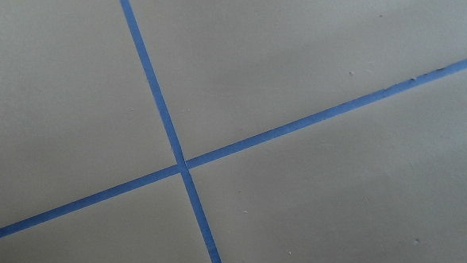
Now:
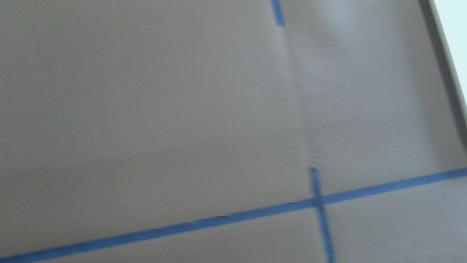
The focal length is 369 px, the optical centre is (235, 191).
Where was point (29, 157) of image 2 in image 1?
[262, 47]
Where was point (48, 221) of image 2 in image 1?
[290, 97]
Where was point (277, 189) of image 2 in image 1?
out of view
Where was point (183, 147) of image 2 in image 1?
[391, 12]
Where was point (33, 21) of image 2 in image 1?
out of view
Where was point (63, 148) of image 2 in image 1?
[287, 33]
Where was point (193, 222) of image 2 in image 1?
[413, 79]
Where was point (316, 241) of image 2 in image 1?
out of view
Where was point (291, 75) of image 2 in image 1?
out of view
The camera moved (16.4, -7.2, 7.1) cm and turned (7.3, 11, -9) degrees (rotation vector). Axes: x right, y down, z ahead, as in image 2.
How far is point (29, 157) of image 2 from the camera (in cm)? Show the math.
Same point in image 1: (262, 47)
Lens distortion: small
Corrected for the turn = (262, 47) rotated by (-7.3, -11, 9) degrees = (209, 99)
Shift in x = 209 − 29 = 180 px
Pixels from centre = 209 − 235 = -26 px
Depth = (focal length × move right − pixels from centre × move ahead) / shift = (369 × 16.4 − (-26) × 7.1) / 180 = (6051.6 − (-184.6)) / 180 = 6236.2 / 180 = 34.6 cm
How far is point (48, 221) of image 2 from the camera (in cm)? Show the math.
Same point in image 1: (290, 97)
Lens distortion: small
Corrected for the turn = (290, 97) rotated by (-7.3, -11, 9) degrees = (228, 150)
Shift in x = 228 − 48 = 180 px
Pixels from centre = 228 − 235 = -7 px
Depth = (focal length × move right − pixels from centre × move ahead) / shift = (369 × 16.4 − (-7) × 7.1) / 180 = (6051.6 − (-49.7)) / 180 = 6101.3 / 180 = 33.9 cm
